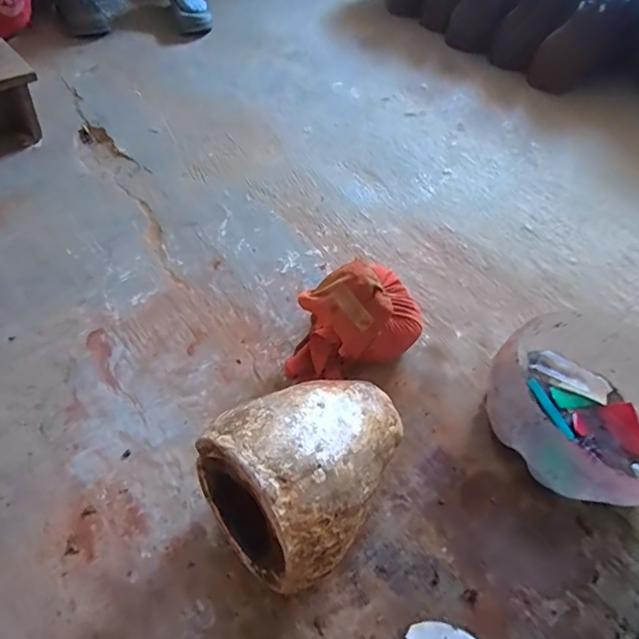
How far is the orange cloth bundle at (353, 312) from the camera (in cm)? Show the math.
Edges: (299, 305), (418, 306)
True size ≈ 17.9 cm
Size in pixels = sqrt((418 - 299)^2 + (306 - 305)^2) = 119 px
Focal length ≈ 460 px
Depth = focal length * true size / size in pixels = 460 * 17.9 / 119 = 69.2 cm
